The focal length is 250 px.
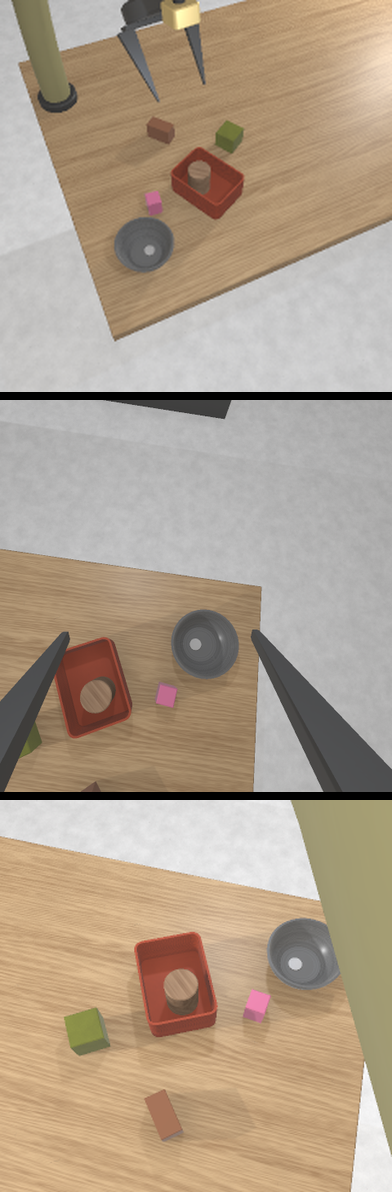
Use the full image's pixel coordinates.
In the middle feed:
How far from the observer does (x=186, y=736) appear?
1.362ft

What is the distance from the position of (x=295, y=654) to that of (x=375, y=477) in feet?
4.00

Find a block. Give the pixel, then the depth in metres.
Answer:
(166,695), 0.384 metres

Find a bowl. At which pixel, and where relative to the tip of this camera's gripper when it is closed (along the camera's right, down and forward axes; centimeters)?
[212,641], offset (3.6, 6.5, 36.1)

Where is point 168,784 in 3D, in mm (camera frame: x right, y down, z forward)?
(-47, 294, 394)

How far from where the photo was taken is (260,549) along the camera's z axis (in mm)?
1471

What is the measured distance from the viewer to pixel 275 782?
1219 millimetres

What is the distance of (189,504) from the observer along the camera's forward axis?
1.44m

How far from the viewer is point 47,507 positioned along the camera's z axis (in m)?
1.26

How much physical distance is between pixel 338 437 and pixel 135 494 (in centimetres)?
132.9

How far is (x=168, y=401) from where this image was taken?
1.50 m

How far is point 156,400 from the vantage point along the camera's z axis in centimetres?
148.9

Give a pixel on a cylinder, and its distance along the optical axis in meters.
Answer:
(97, 695), 0.341 meters

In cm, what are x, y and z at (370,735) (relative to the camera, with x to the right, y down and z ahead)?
(80.0, 66.2, 136.8)

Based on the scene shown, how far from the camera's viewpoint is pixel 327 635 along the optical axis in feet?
4.72

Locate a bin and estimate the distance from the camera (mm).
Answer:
[82, 673], 395 mm

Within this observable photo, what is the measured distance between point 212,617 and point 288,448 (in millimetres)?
1625
